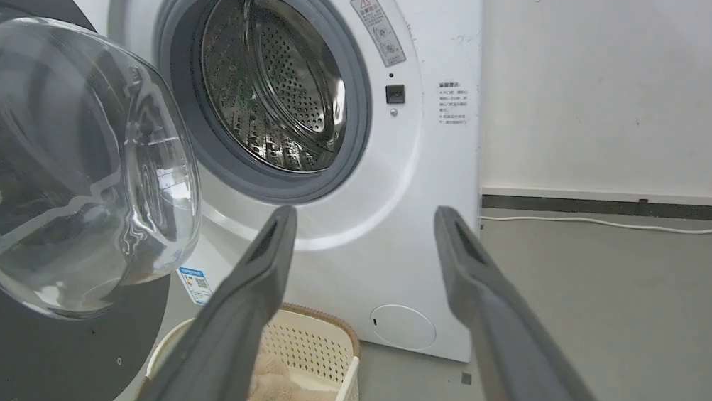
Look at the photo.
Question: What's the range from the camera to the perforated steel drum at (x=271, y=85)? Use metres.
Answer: roughly 0.869 m

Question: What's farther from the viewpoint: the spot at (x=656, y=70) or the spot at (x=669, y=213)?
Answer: the spot at (x=669, y=213)

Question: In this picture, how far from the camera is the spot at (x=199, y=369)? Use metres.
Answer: roughly 0.064 m

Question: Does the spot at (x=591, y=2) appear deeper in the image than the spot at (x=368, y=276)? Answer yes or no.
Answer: yes

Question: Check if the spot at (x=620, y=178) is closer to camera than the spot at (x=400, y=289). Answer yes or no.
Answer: no

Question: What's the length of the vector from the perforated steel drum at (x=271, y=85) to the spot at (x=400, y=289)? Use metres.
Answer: roughly 0.601 m

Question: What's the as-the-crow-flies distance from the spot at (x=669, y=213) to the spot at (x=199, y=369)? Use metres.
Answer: roughly 1.144 m

